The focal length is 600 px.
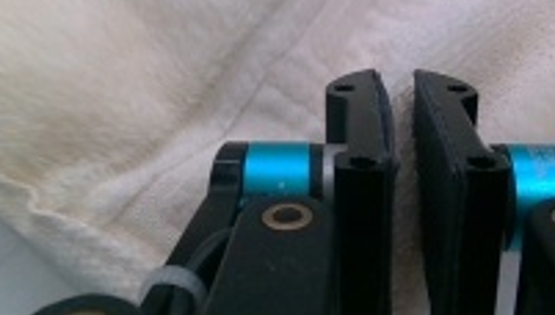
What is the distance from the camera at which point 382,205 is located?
7.9cm

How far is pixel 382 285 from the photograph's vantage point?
0.08m

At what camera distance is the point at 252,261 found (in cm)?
6.5

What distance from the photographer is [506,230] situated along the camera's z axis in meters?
0.08

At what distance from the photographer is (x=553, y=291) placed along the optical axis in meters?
0.06

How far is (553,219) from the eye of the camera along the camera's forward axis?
70 mm

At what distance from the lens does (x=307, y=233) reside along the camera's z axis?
0.227ft

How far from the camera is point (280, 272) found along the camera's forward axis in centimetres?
6.3

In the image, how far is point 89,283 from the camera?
11.6cm
